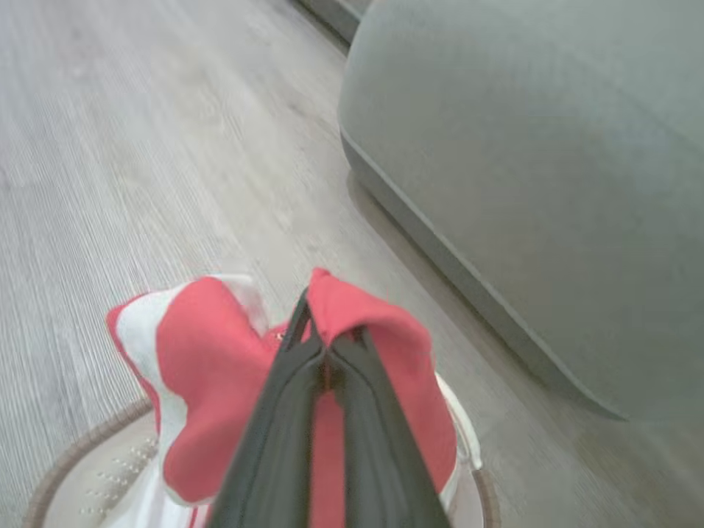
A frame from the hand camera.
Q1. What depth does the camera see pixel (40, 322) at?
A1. Roughly 41.1 centimeters from the viewpoint.

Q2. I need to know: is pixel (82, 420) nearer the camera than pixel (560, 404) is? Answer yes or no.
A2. Yes.

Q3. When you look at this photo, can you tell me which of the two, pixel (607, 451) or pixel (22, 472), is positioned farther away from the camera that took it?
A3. I think pixel (607, 451).

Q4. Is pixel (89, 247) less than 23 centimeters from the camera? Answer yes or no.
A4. No.

